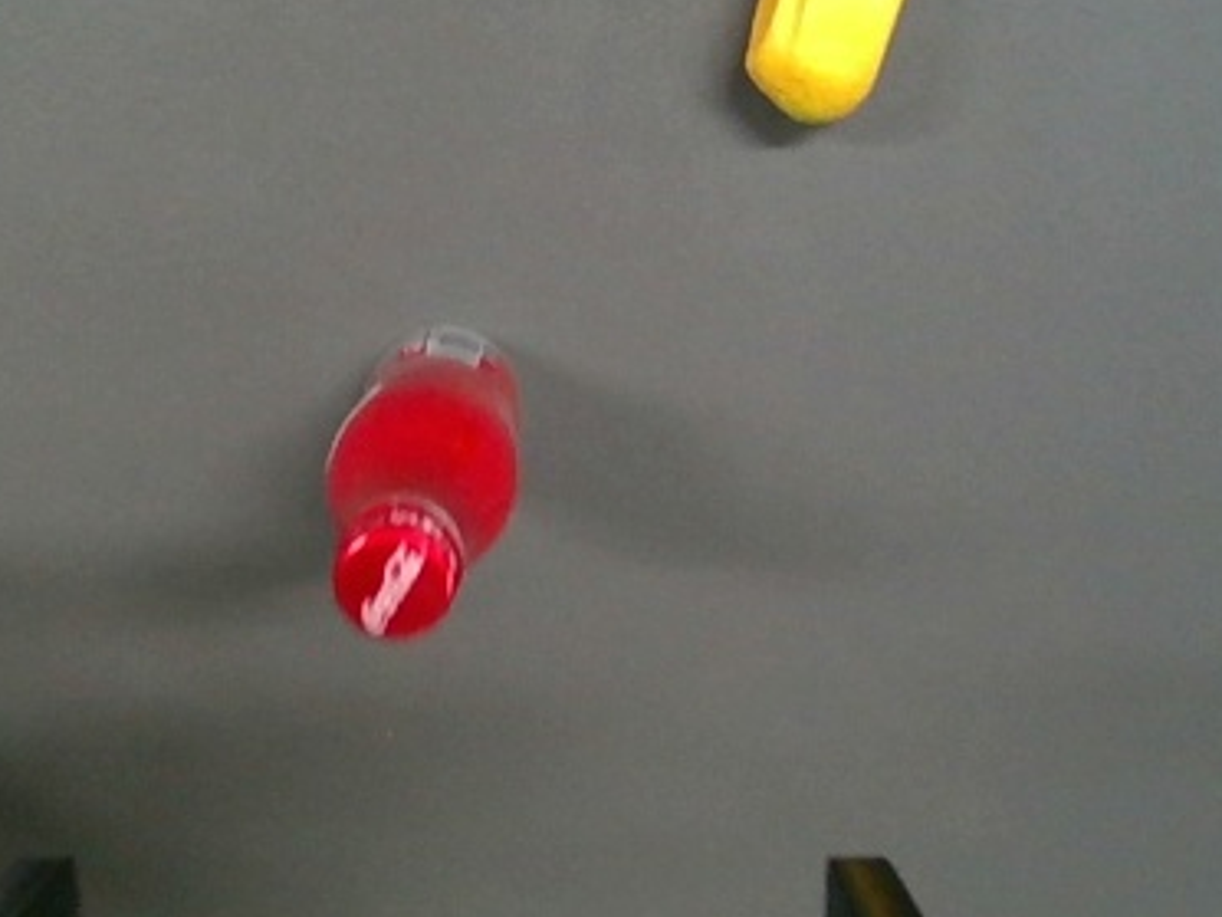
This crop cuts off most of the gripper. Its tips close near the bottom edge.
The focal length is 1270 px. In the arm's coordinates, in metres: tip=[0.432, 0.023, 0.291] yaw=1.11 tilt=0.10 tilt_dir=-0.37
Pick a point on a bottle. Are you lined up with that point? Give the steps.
Bottle: at (422, 484)
Going straight down, the gripper lands at: (471, 559)
Gap right in the picture ≈ -0.012 m
Gap up in the picture ≈ 0.012 m
Picture right, in the arm's axes = (cos(yaw), sin(yaw)) = (cos(1.11), sin(1.11)) = (0.445, 0.896)
Picture up, in the arm's axes = (-sin(yaw), cos(yaw)) = (-0.896, 0.445)
Move = gap right × picture right + gap up × picture up = -0.012 × (0.445, 0.896) + 0.012 × (-0.896, 0.445) = (-0.016, -0.005) m
Goal = tip + move = (0.432, 0.023) + (-0.016, -0.005) = (0.416, 0.018) m
Distance to move = √((-0.016)² + (-0.005)²) = 0.017 m
Lined up (within 0.02 m)? 0.017 < 0.02, so yes
